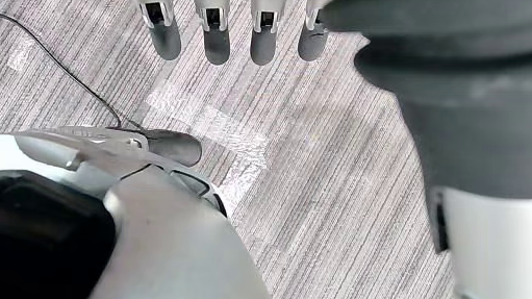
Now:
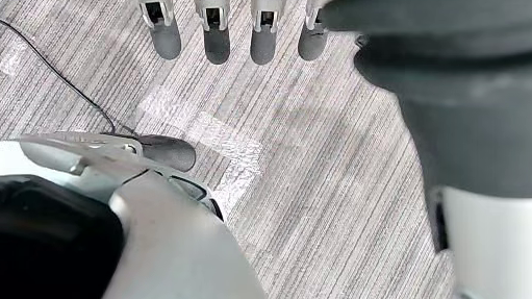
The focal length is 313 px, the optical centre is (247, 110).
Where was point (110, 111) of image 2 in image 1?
[117, 106]
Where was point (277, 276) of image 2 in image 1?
[285, 271]
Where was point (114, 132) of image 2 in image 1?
[120, 127]
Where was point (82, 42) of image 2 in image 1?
[88, 37]
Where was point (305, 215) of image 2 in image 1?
[313, 209]
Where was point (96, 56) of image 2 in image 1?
[102, 51]
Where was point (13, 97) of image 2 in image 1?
[21, 92]
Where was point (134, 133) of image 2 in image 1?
[140, 128]
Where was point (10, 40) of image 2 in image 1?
[18, 36]
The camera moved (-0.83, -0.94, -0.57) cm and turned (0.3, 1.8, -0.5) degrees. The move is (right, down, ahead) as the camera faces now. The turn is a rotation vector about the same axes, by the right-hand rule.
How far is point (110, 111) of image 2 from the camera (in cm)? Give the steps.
Same point in image 1: (117, 106)
Lens distortion: small
With the camera's turn undone = (117, 106) rotated by (-0.3, -1.8, 0.5) degrees = (105, 106)
Shift in x = 105 - 110 = -5 px, too small to triangulate
Depth ~ 60.0 cm
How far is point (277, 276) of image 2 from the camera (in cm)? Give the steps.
Same point in image 1: (285, 271)
Lens distortion: small
With the camera's turn undone = (285, 271) rotated by (-0.3, -1.8, 0.5) degrees = (274, 273)
Shift in x = 274 - 277 = -3 px, too small to triangulate
Depth ~ 65.2 cm
